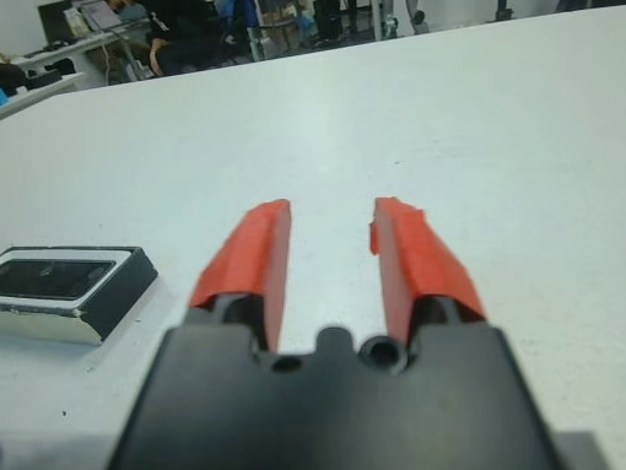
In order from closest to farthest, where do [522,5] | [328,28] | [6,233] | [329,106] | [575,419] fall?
[575,419] → [6,233] → [329,106] → [522,5] → [328,28]

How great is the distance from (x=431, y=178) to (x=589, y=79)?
0.674 feet

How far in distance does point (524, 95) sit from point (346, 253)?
9.52 inches

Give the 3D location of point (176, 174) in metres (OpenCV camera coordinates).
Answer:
(-0.123, -0.054, 0.337)

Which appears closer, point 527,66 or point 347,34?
point 527,66

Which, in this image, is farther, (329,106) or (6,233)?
(329,106)

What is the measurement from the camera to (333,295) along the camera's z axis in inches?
6.91

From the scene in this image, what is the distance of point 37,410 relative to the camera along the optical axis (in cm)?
15.6

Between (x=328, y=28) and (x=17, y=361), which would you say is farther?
(x=328, y=28)

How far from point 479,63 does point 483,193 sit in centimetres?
27.0

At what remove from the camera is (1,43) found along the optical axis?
7.600 ft

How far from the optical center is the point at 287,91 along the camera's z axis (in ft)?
1.572

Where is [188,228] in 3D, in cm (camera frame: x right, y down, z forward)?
(-8.5, -0.4, 25.6)

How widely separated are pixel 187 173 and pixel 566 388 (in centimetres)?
31.3

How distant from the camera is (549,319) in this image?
0.453 feet

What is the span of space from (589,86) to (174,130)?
1.391 feet

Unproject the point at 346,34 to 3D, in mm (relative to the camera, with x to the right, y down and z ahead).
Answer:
(276, -1620, 2985)

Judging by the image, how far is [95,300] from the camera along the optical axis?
0.588 ft

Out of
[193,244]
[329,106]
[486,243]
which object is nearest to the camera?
[486,243]

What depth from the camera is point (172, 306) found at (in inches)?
7.64

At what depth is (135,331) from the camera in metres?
0.184

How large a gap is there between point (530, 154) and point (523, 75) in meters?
0.164

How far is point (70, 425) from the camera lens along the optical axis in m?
0.147
